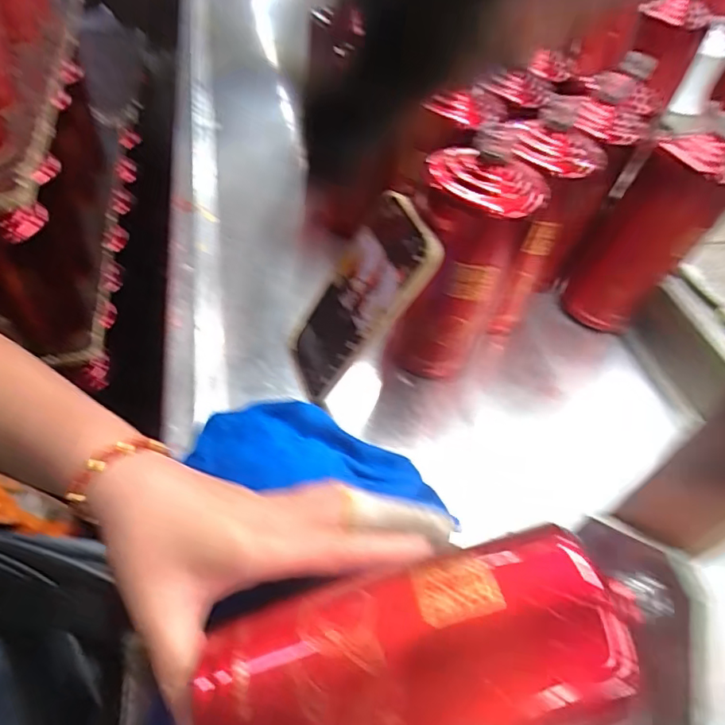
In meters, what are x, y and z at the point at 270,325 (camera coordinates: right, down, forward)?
(-0.082, -0.033, 0.475)

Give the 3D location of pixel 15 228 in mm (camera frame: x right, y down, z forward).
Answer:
(-334, -129, 509)

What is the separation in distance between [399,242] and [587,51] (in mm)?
581

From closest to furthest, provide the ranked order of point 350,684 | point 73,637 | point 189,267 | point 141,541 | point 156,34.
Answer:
1. point 350,684
2. point 141,541
3. point 73,637
4. point 189,267
5. point 156,34

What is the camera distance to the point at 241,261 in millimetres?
522

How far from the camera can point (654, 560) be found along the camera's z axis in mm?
238

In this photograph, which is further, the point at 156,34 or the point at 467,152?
the point at 156,34

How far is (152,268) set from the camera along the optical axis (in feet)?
3.217

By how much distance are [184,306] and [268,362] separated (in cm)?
9.4

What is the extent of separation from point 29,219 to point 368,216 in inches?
13.86

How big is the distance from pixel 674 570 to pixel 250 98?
118.6 centimetres

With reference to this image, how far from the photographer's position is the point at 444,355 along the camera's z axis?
435 mm

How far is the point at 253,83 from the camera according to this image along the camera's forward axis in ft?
3.703

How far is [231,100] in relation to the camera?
46.58 inches

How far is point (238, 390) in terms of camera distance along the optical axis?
423mm

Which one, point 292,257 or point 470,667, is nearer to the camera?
point 470,667

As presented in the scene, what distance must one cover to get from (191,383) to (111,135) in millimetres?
674

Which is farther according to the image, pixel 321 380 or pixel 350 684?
pixel 321 380

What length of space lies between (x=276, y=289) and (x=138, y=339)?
631mm

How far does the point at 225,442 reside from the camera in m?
0.365

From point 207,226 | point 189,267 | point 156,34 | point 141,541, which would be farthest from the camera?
point 156,34

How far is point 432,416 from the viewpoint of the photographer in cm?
42.9

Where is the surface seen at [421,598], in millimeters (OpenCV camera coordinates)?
(24, 96, 214)
